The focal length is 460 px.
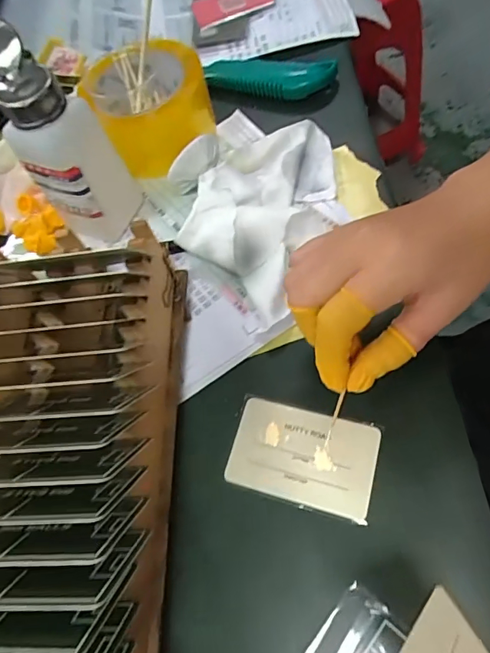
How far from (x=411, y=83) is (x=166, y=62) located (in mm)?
949

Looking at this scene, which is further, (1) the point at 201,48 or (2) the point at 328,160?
(1) the point at 201,48

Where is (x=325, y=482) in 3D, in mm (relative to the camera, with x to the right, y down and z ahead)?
(47, 91, 266)

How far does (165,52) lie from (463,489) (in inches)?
15.78

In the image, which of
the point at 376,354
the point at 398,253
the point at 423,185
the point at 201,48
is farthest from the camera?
the point at 423,185

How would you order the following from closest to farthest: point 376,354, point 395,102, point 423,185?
point 376,354
point 423,185
point 395,102

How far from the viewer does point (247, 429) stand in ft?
0.944

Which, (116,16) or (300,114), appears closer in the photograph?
(300,114)

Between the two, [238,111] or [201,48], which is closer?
[238,111]

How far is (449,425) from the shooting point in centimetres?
26.7

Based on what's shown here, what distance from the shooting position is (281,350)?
1.016 ft

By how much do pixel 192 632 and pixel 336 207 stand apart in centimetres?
30.0

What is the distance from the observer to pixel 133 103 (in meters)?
0.414

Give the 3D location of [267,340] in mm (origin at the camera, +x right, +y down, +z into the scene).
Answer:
(16, 9, 313)

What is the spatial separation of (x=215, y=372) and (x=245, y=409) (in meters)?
0.035

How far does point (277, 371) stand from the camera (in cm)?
30.4

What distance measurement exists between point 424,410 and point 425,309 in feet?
0.232

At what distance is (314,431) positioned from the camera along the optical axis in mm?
280

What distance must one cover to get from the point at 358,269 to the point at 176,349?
133 millimetres

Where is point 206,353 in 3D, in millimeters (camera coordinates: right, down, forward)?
(-27, 19, 317)

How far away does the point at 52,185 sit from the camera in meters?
0.328

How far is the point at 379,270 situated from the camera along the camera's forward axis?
0.222m

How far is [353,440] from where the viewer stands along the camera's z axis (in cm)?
27.1
